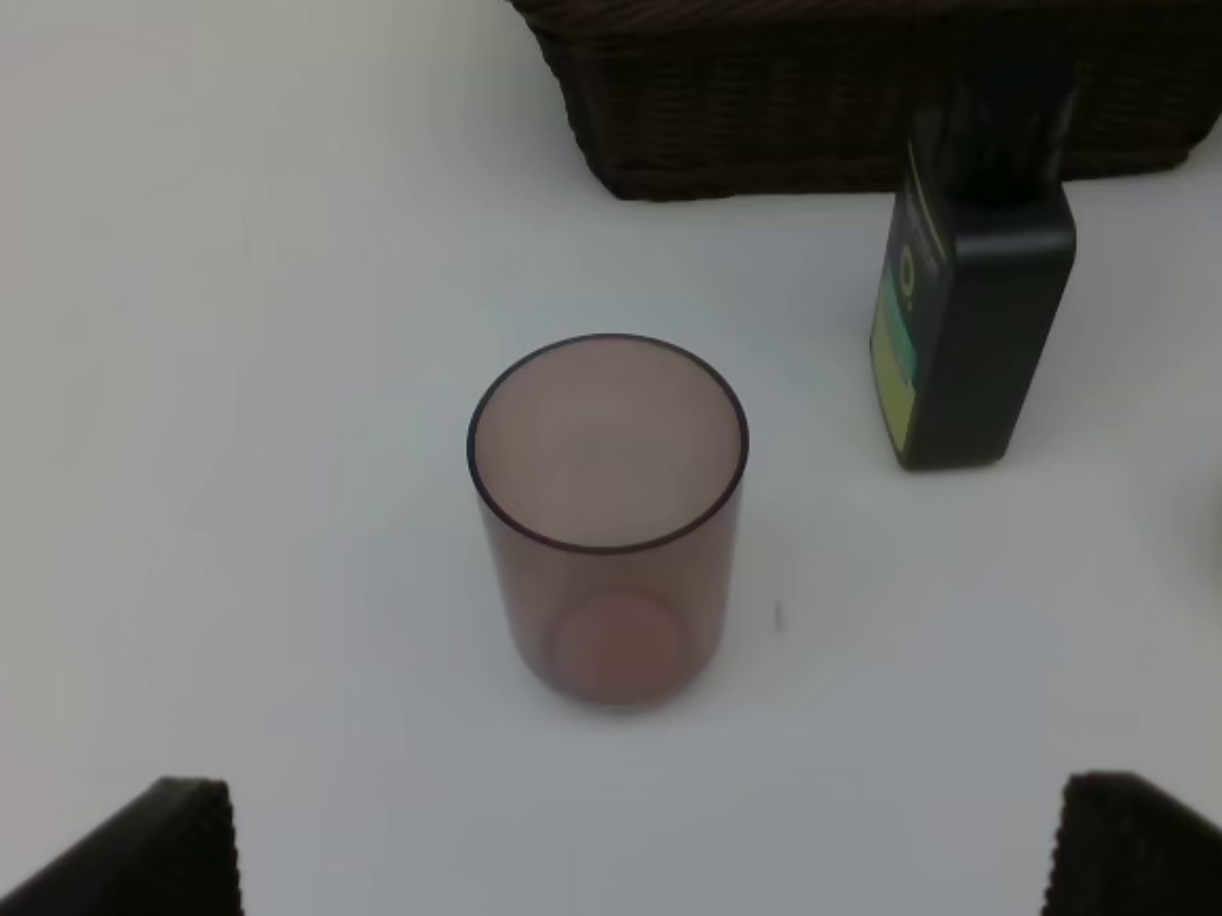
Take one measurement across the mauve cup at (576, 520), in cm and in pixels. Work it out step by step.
True span ≈ 6.4 cm
Endpoints: (484, 520), (735, 520)
Apparent span = 735 - 484 = 251 px
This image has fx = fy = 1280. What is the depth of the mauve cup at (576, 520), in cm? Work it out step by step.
Distance from the camera = focal length * true span / apparent span = 1280 * 6.4 / 251 = 32.6 cm
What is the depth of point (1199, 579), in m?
0.420
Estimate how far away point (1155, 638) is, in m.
0.406
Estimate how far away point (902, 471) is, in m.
0.444
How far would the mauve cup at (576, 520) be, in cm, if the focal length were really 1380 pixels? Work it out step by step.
Distance from the camera = focal length * true span / apparent span = 1380 * 6.4 / 251 = 35.2 cm
